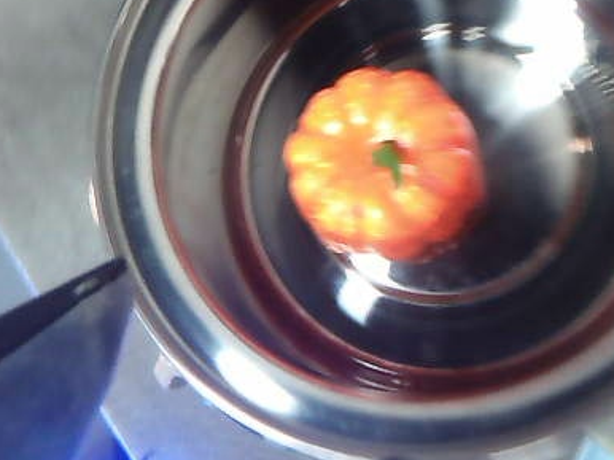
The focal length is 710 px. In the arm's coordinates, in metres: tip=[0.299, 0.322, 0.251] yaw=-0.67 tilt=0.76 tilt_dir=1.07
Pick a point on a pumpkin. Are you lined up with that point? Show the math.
Pumpkin: at (385, 164)
Where the gripper would land if lowered vertically: (452, 365)
Gap right in the image ≈ -0.019 m
Gap up in the image ≈ 0.067 m
Image right, in the arm's axes = (cos(yaw), sin(yaw)) = (cos(-0.67), sin(-0.67)) = (0.784, -0.621)
Image up, in the arm's axes = (-sin(yaw), cos(yaw)) = (0.621, 0.784)
Move = gap right * image right + gap up * image up = -0.019 * (0.784, -0.621) + 0.067 * (0.621, 0.784) = (0.027, 0.064) m
Target = tip + move = (0.299, 0.322) + (0.027, 0.064) = (0.326, 0.386) m
Distance to move = sqrt(0.027^2 + 0.064^2) = 0.069 m
Lined up (within 0.02 m)? 0.069 >= 0.02, so no
